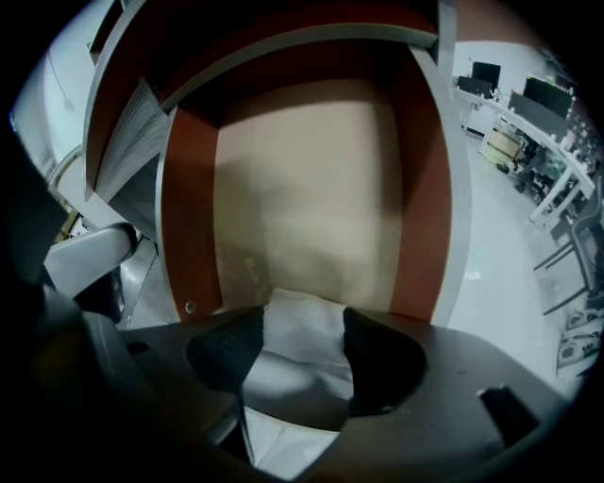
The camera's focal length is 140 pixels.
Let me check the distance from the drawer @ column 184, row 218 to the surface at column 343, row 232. 13.7 cm
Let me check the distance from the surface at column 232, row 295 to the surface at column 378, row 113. 22.2 cm
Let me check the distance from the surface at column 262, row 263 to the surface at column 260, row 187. 6.8 cm
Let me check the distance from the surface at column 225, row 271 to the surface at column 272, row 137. 14.0 cm
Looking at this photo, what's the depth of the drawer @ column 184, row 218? 10.5 cm
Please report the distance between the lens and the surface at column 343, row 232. 10.6 cm
